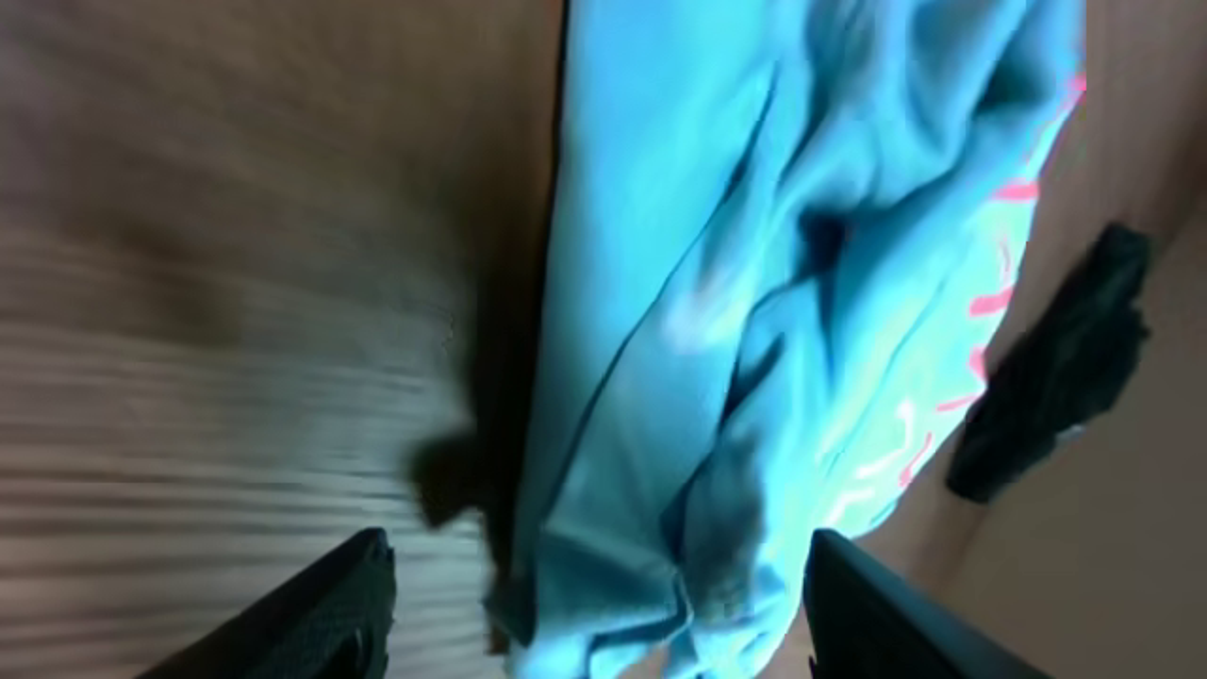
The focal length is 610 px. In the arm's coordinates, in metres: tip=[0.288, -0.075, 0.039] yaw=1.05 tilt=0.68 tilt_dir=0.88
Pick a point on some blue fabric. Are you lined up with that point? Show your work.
Blue fabric: at (747, 376)
Where the gripper would land if lowered straight down: (436, 386)
Error right in the picture ≈ 0.061 m
Error up in the picture ≈ -0.003 m
Picture right, in the arm's axes = (cos(yaw), sin(yaw)) = (cos(1.05), sin(1.05)) = (0.498, 0.867)
Picture up, in the arm's axes = (-sin(yaw), cos(yaw)) = (-0.867, 0.498)
Move = error right × picture right + error up × picture up = 0.061 × (0.498, 0.867) + (-0.003) × (-0.867, 0.498) = (0.033, 0.051) m
New position = tip + move = (0.288, -0.075) + (0.033, 0.051) = (0.321, -0.024) m
Distance to move = √(0.033² + 0.051²) = 0.061 m
Lined up (within 0.02 m)? 0.061 ≥ 0.02, so no
